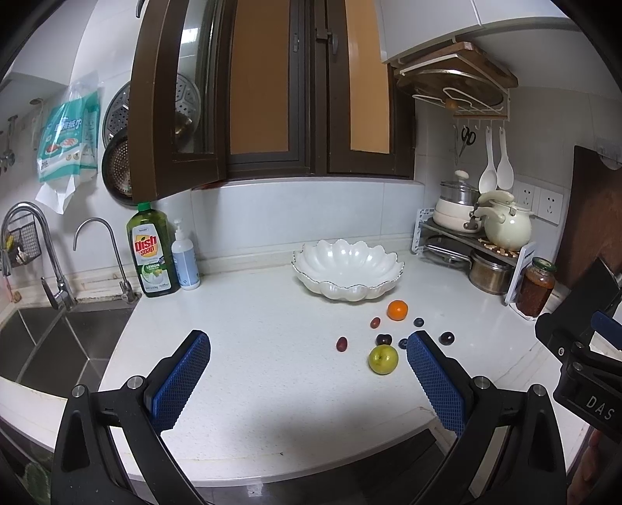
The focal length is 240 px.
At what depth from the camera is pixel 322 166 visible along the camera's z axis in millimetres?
720

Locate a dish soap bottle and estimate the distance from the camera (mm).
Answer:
(152, 248), 498 mm

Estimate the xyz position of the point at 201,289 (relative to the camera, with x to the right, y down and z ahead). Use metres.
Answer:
(-0.283, 0.069, 0.588)

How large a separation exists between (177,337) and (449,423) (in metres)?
0.482

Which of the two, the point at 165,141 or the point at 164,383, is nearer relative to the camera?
the point at 164,383

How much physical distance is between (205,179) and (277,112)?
386 mm

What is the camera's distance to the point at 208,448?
219 mm

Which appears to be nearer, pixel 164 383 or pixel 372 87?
pixel 164 383

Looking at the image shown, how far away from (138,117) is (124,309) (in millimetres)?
483

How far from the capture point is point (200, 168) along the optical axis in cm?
46.4

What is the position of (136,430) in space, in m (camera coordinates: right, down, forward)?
(-0.050, 0.048, 0.043)

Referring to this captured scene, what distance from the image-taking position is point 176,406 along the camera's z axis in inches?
2.78

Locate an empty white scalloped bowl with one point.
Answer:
(347,268)

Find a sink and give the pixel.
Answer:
(43, 342)

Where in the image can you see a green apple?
(383, 359)

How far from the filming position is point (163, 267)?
1.735 ft

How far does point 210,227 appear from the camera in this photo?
0.634 m

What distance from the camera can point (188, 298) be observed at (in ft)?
1.797

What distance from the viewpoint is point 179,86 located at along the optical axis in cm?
42.5

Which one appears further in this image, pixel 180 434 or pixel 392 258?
pixel 392 258

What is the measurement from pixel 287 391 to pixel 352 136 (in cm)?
75.5
